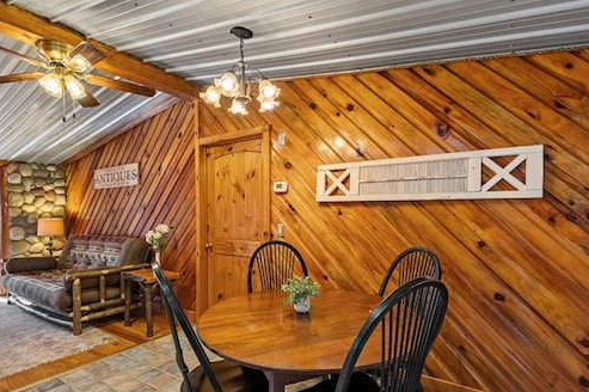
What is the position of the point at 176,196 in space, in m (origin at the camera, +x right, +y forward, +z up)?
(-1.61, 4.45, -0.02)

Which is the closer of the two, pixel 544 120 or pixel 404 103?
pixel 544 120

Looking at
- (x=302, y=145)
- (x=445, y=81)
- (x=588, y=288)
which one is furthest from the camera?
(x=302, y=145)

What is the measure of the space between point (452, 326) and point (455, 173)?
1105 mm

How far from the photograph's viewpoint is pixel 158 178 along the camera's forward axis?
469 cm

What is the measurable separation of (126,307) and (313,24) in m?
3.65

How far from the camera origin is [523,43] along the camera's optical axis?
2084mm

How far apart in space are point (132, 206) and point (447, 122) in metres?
4.50

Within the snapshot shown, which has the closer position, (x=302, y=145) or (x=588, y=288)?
(x=588, y=288)

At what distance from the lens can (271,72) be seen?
3113 mm

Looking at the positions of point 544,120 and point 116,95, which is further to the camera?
point 116,95

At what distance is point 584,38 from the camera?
195cm

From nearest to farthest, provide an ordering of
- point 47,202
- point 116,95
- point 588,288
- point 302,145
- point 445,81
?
point 588,288 < point 445,81 < point 302,145 < point 116,95 < point 47,202

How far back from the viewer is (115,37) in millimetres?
2653

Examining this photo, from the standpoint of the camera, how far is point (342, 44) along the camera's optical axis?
7.92ft

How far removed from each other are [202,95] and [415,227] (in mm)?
1926

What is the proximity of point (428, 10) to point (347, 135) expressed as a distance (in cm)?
117

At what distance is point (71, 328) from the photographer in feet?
12.0

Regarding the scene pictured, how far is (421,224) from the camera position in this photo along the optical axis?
2493mm

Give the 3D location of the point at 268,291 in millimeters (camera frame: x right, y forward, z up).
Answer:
(-199, 2428, -723)

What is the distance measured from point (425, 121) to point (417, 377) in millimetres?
1848

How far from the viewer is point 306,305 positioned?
1.84 meters

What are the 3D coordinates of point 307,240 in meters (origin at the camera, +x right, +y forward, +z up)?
(0.12, 3.09, -0.43)
